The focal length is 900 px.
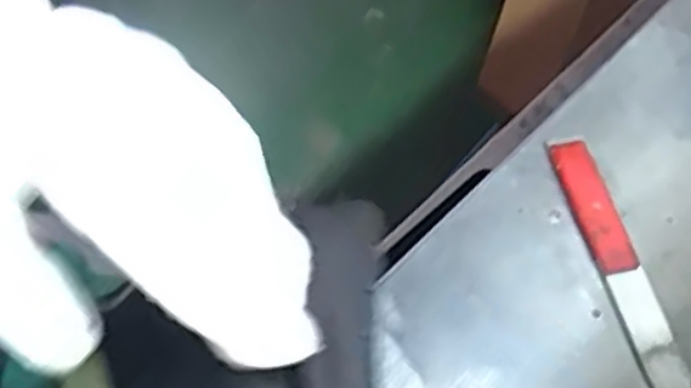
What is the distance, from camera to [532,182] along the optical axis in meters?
0.501

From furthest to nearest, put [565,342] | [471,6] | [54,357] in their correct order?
[471,6], [565,342], [54,357]

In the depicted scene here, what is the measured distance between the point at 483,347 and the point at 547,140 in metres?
0.132

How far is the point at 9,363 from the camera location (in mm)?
480

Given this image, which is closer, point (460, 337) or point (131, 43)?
point (131, 43)

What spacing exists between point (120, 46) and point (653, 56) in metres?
0.370

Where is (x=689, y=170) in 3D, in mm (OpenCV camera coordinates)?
(194, -13, 506)

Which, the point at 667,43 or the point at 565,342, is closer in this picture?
the point at 565,342

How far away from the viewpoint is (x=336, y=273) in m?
0.308

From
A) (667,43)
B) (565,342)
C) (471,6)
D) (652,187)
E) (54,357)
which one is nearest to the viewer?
(54,357)

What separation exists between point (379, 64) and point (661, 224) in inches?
41.62

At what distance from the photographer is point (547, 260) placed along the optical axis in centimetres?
47.7

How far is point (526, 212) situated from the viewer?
0.492 meters

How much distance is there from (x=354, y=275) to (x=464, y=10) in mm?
1298

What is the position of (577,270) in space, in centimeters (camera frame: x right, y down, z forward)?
(12.2, 4.1, 47.3)

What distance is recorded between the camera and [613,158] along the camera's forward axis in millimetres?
507

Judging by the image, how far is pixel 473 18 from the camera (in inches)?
59.96

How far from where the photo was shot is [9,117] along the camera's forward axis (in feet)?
0.937

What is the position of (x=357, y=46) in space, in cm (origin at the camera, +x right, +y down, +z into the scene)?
(2.1, -25.1, 153.5)

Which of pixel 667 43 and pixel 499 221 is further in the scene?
pixel 667 43

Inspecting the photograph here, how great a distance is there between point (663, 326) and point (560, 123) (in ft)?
0.429

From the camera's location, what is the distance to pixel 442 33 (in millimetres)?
1496

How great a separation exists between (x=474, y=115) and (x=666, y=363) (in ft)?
3.300
